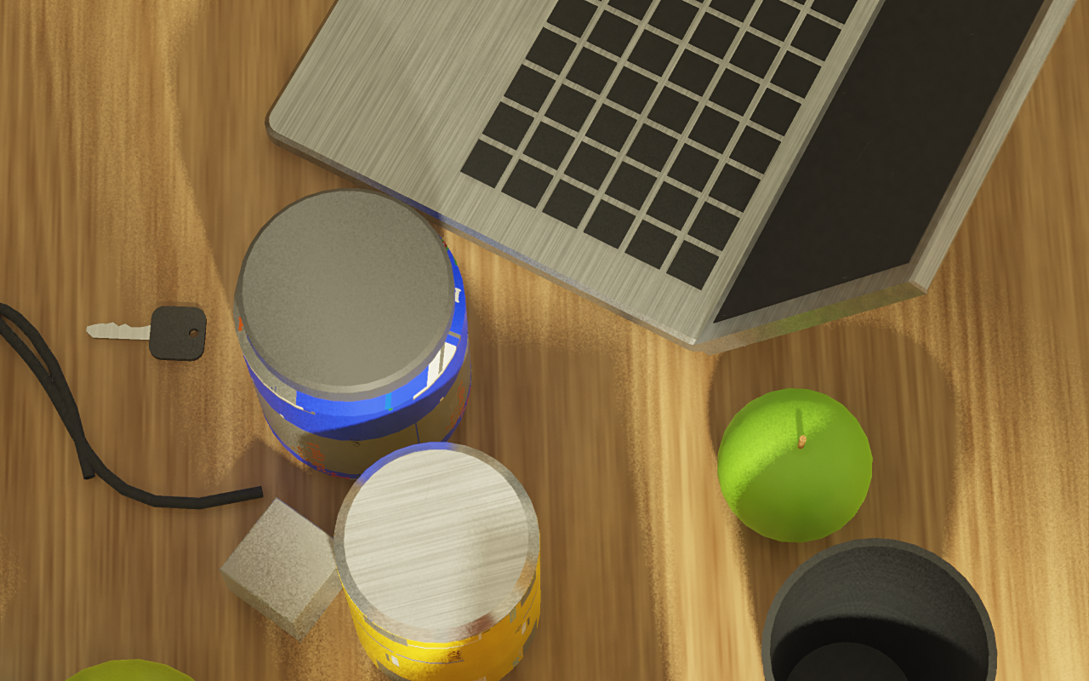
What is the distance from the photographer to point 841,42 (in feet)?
3.786

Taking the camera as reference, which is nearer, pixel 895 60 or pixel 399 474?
pixel 399 474

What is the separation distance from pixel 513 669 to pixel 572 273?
16.3cm

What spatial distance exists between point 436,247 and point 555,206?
12.4cm

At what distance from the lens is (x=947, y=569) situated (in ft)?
3.226

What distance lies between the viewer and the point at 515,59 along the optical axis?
3.779ft

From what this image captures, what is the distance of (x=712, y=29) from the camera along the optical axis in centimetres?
115.5

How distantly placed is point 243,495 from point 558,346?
14.1 centimetres

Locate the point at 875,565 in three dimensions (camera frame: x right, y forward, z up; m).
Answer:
(0.120, 1.004, -0.082)

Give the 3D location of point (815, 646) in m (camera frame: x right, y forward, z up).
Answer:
(0.106, 1.078, -0.119)

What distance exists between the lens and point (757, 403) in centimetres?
107.2

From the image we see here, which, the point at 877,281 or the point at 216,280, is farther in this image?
the point at 216,280

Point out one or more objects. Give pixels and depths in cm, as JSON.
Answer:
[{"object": "block", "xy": [285, 569], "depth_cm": 106.0}]

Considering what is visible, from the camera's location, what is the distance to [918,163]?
997mm

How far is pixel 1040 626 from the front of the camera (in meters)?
1.089

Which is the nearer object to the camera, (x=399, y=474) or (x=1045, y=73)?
(x=399, y=474)

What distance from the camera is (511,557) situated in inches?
38.79

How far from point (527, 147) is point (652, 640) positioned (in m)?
0.210
